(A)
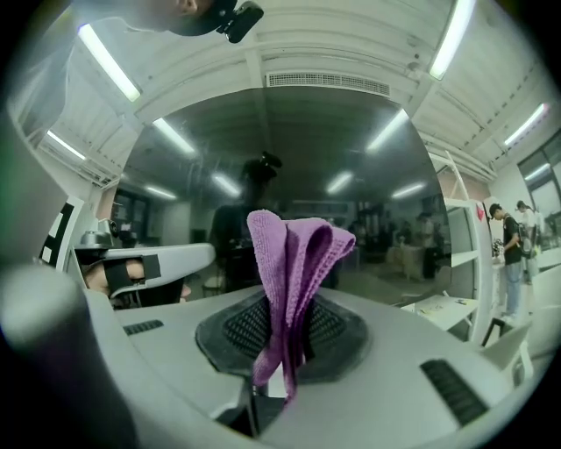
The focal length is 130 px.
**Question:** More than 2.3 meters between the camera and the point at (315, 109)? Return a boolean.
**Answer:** False

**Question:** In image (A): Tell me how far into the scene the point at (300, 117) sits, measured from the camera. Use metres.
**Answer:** 1.52 meters.

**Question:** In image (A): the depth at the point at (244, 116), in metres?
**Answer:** The camera is 1.46 meters from the point at (244, 116).

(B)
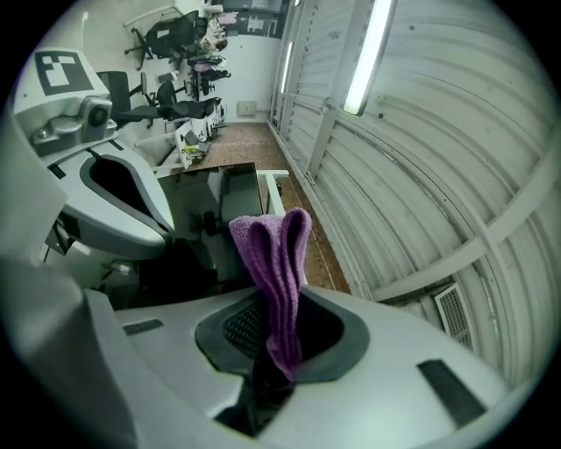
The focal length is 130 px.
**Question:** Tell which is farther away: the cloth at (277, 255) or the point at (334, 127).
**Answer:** The point at (334, 127) is the farther one.

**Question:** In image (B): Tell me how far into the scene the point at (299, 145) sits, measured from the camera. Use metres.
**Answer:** Maybe 2.72 meters.

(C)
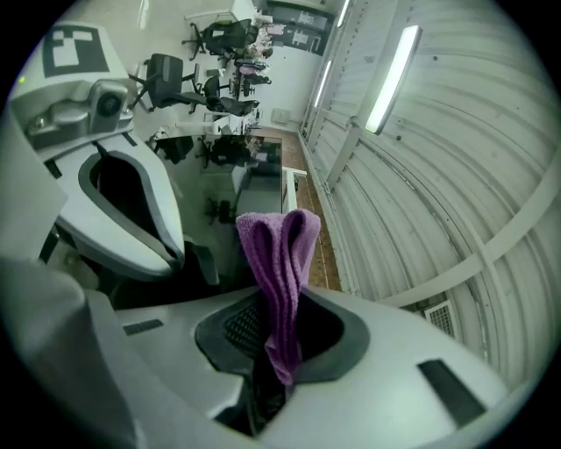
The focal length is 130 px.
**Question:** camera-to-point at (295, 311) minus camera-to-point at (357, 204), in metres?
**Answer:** -1.57 meters.

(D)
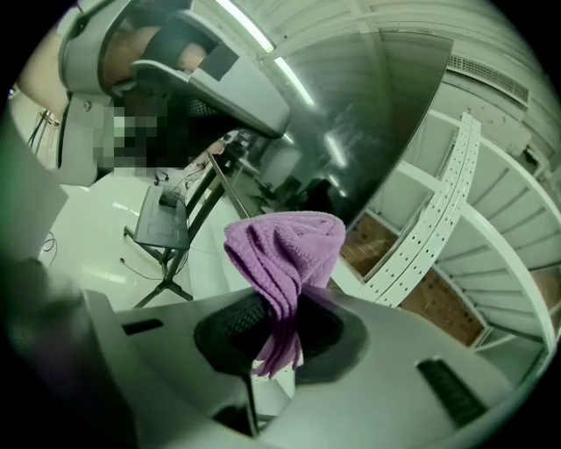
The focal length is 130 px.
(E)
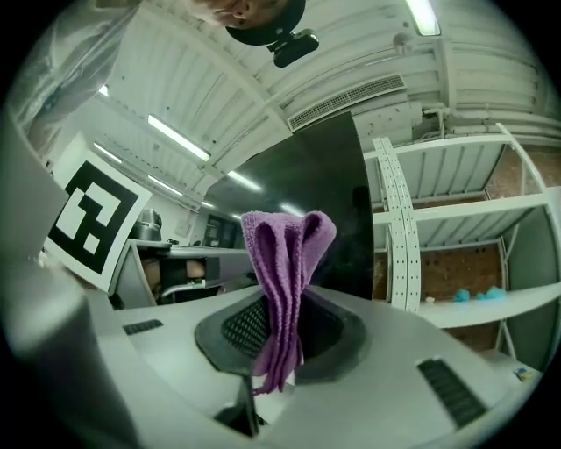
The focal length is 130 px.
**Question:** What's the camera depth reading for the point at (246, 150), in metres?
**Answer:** About 2.02 meters.

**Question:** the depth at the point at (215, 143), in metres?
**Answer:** It's about 1.92 meters away.

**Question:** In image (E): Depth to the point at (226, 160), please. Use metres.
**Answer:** Somewhere near 2.30 meters.

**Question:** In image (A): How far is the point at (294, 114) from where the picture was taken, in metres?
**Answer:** Around 1.48 meters.

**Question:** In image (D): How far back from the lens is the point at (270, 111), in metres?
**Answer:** It's roughly 0.08 meters from the lens.

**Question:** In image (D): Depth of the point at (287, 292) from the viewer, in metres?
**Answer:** Its depth is about 0.08 meters.

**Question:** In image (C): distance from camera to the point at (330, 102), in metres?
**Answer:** Somewhere near 2.59 meters.

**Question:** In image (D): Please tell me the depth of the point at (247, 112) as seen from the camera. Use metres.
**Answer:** 0.07 meters.

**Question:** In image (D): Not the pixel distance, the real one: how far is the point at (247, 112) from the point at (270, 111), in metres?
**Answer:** Somewhere around 0.02 meters.

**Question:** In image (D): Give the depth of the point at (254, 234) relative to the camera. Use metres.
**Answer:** About 0.08 meters from the camera.

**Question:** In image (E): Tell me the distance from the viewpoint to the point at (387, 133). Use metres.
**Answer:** Approximately 1.00 meters.

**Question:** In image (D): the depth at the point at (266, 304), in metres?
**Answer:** Somewhere near 0.08 meters.

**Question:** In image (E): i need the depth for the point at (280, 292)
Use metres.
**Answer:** The point at (280, 292) sits about 0.08 meters away.

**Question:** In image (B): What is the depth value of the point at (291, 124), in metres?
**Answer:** Maybe 3.01 meters.

